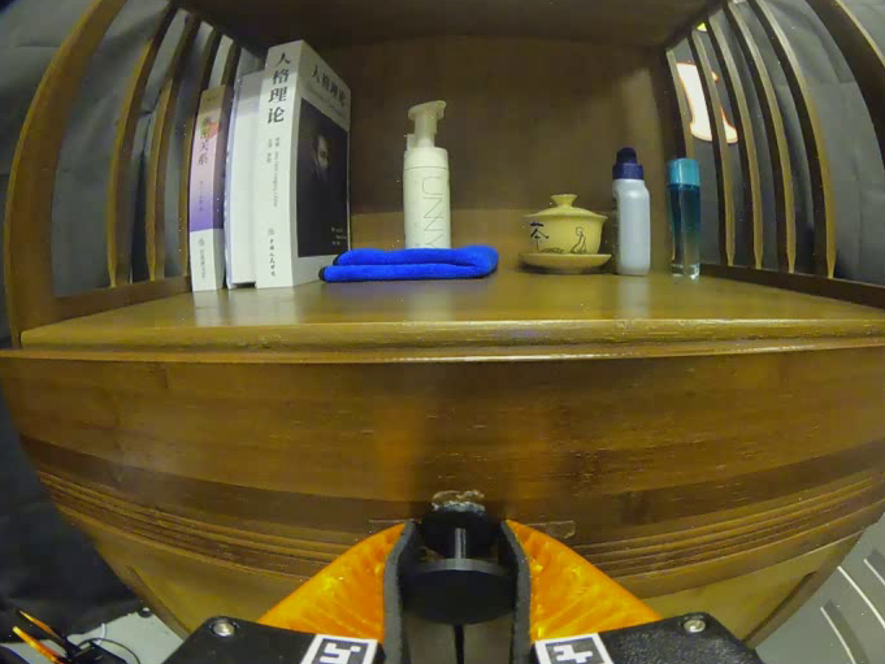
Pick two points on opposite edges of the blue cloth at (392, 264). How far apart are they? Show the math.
Physical size ≈ 14.4 cm
Endpoints: (323, 267), (496, 260)
Apparent size = sqrt((496 - 323)^2 + (267 - 260)^2) = 173 px
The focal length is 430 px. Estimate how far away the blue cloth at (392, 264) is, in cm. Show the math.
Depth = focal length * physical size / apparent size = 430 * 14.4 / 173 = 35.8 cm
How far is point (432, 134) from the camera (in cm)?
35.5
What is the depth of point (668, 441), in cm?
14.1
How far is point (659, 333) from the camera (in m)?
0.14
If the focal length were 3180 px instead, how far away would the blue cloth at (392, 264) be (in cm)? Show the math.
Depth = focal length * physical size / apparent size = 3180 * 14.4 / 173 = 264.7 cm
